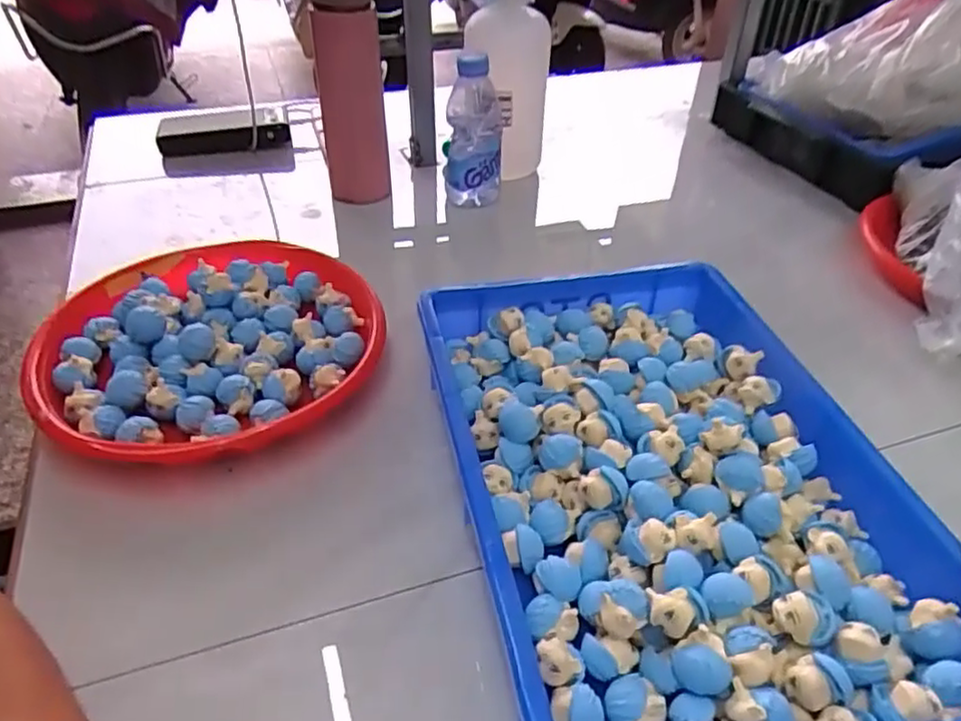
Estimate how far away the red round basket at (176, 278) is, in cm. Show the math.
Edges: (20, 386), (386, 320)
Real size ~ 29.3 cm
Size in pixels = sqrt((386 - 20)**2 + (386 - 320)**2) = 372 px
Focal length ~ 680 px
Depth = focal length * real size / size in pixels = 680 * 29.3 / 372 = 53.6 cm
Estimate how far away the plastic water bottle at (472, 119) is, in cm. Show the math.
Edges: (476, 52), (470, 206)
Real size ~ 16.3 cm
Size in pixels = sqrt((476 - 470)**2 + (206 - 52)**2) = 154 px
Depth = focal length * real size / size in pixels = 680 * 16.3 / 154 = 72.0 cm
